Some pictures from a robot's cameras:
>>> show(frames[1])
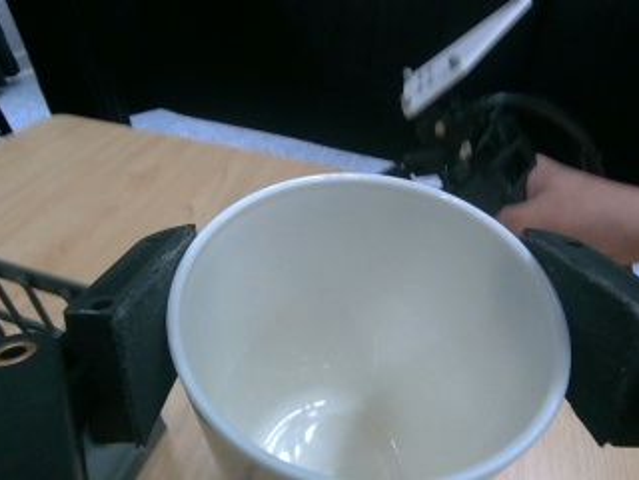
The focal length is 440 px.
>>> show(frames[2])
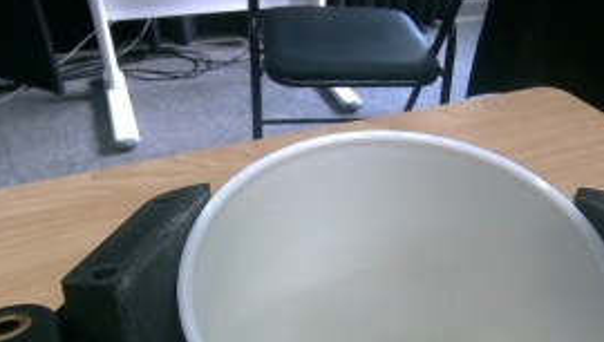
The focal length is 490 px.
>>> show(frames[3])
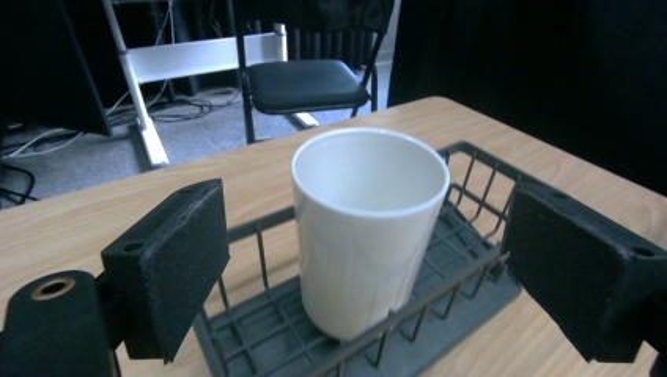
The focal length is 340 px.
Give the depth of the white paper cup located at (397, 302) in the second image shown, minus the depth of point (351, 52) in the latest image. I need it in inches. -84.8 in
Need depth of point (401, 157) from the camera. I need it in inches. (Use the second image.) About 4.4 in
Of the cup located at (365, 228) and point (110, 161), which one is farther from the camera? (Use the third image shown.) Point (110, 161)
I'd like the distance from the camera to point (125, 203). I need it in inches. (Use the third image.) About 14.0 in
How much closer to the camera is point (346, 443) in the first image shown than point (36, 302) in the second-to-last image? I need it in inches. 5.5 in
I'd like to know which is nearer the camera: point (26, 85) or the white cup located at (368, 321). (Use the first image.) The white cup located at (368, 321)
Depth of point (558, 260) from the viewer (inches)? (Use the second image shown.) About 3.4 in
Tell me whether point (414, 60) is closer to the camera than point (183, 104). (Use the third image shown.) Yes
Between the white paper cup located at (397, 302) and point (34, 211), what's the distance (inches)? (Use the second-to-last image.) About 11.5 in
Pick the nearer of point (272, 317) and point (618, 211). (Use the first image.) Point (272, 317)
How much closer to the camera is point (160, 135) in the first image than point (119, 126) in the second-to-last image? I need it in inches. 43.2 in
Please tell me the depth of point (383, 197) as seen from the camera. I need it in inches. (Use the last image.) About 7.7 in
